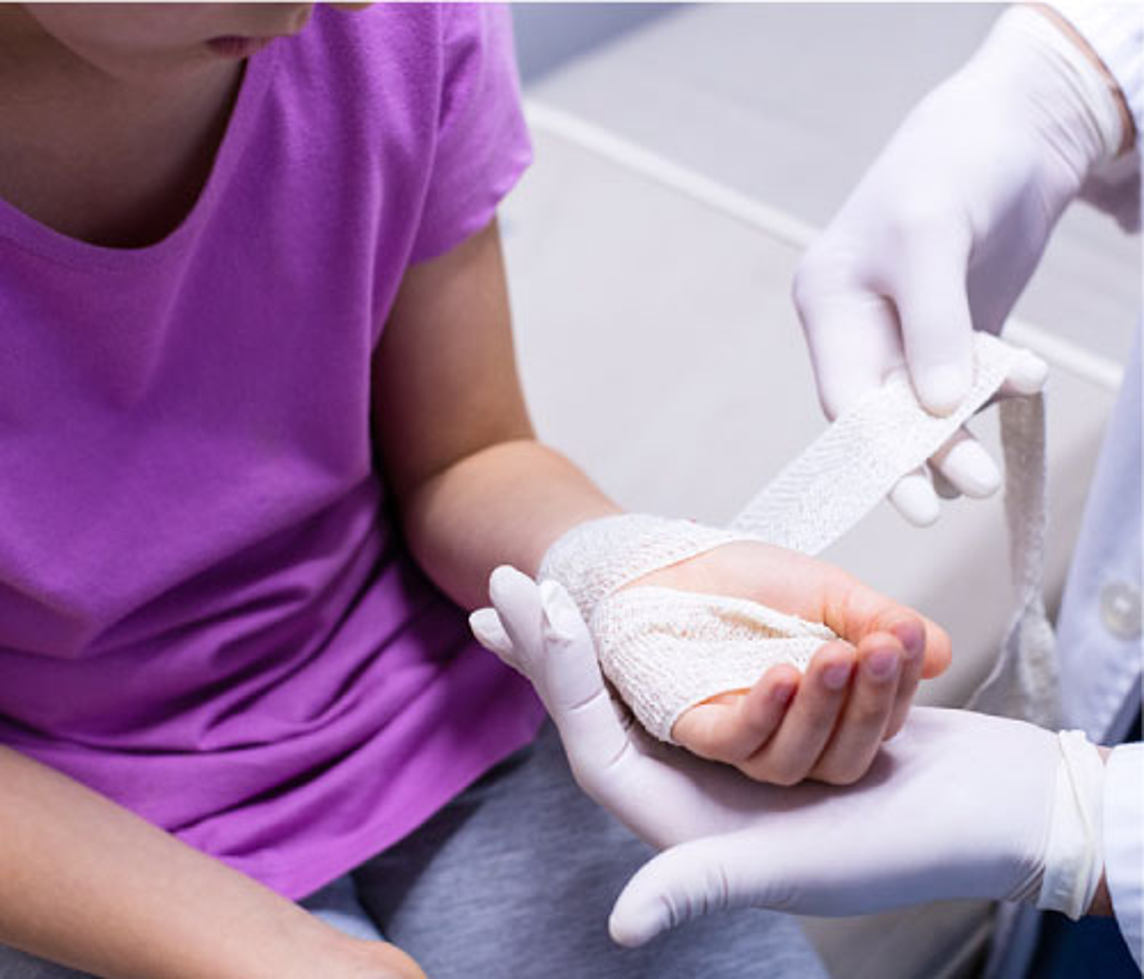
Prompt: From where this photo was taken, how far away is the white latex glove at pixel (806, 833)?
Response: About 68.2 cm.

